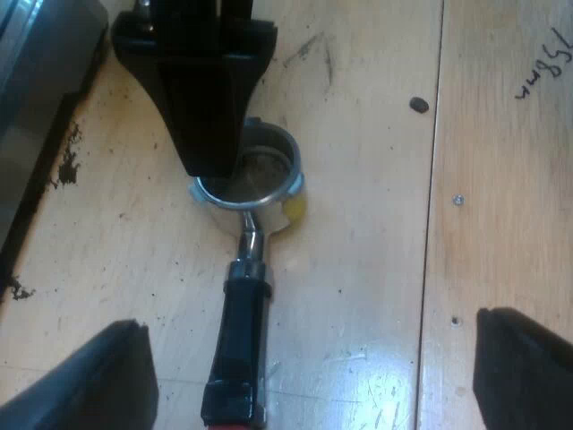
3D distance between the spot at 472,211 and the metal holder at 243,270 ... 5.3 in
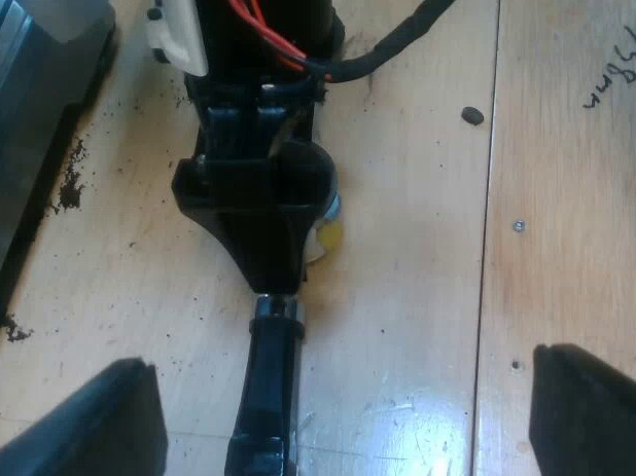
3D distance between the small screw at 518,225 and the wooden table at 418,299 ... 2.5 in
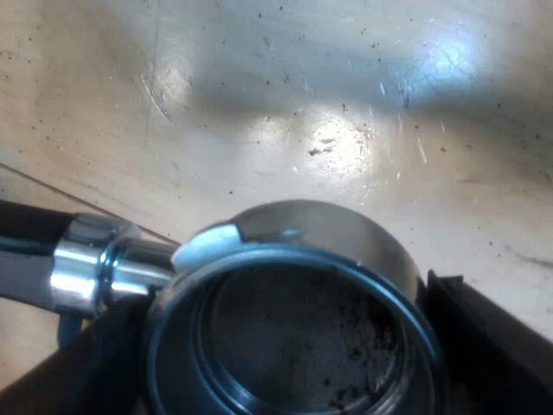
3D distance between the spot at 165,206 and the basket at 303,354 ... 7.7 in
